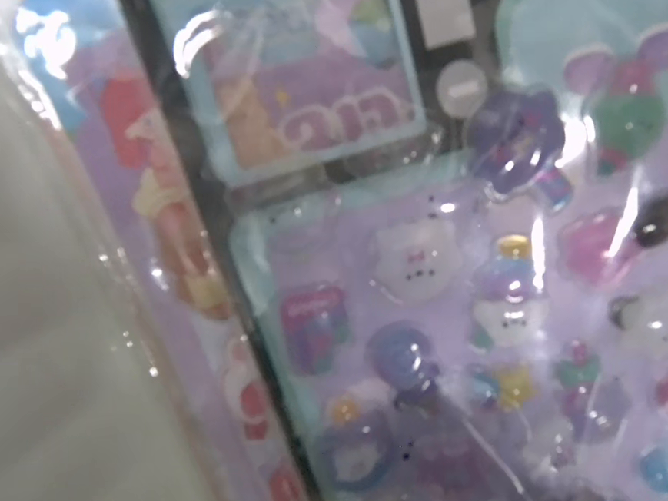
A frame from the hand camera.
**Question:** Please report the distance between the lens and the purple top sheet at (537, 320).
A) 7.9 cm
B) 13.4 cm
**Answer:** A

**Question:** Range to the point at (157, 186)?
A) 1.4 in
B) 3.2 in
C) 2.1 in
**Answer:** B

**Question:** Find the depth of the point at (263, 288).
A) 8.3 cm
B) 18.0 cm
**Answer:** A

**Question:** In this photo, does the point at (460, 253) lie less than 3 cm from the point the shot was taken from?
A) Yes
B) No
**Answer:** B

